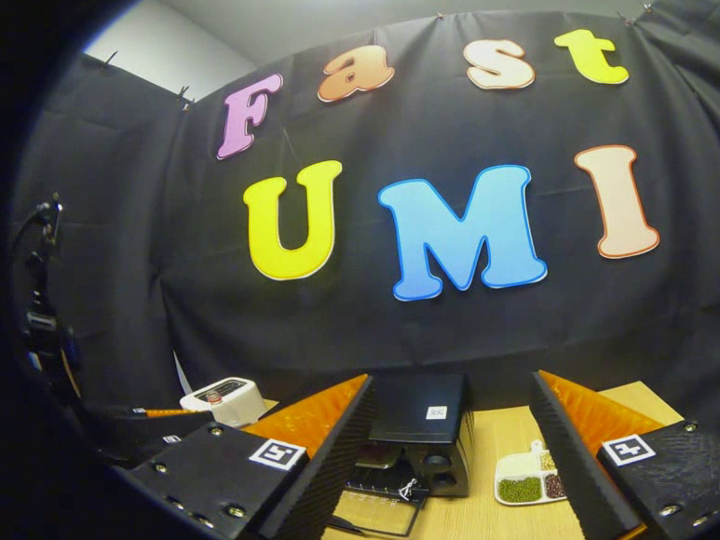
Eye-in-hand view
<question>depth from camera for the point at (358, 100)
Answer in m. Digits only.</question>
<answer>0.672</answer>
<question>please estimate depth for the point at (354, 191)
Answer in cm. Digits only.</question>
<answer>69.5</answer>
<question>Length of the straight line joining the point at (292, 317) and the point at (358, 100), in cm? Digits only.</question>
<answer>67.0</answer>
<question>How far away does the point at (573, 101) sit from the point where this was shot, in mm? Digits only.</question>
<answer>459</answer>
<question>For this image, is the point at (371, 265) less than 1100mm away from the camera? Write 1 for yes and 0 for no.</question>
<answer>1</answer>
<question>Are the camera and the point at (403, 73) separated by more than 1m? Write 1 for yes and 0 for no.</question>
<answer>0</answer>
